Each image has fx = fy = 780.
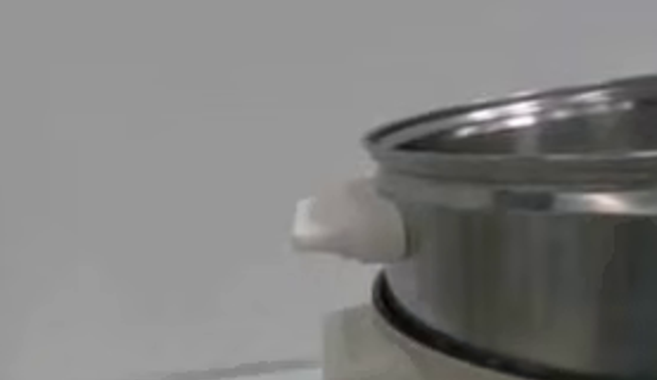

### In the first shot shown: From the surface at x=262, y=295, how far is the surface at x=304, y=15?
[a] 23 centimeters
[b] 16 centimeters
[a] 23 centimeters

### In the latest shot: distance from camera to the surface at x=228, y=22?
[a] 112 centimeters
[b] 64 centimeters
[b] 64 centimeters

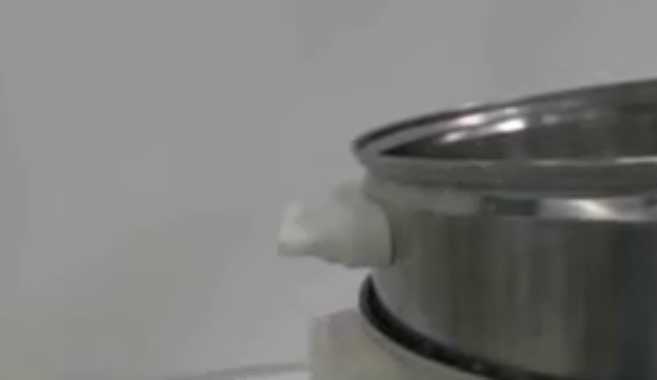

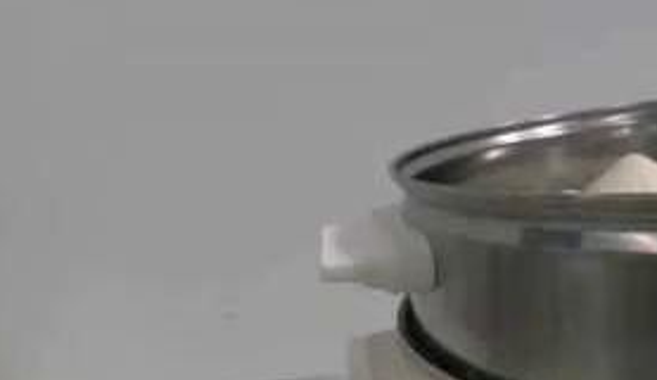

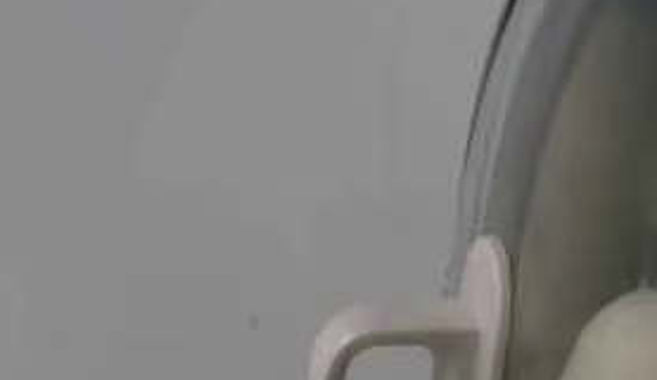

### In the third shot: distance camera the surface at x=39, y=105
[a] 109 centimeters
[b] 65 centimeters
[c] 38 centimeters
[b] 65 centimeters

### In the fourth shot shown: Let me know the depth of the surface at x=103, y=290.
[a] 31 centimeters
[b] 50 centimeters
[b] 50 centimeters

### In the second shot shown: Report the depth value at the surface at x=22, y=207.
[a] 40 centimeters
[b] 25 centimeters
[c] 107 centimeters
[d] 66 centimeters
[d] 66 centimeters

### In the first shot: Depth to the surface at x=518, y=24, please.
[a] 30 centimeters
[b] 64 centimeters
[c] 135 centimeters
[b] 64 centimeters

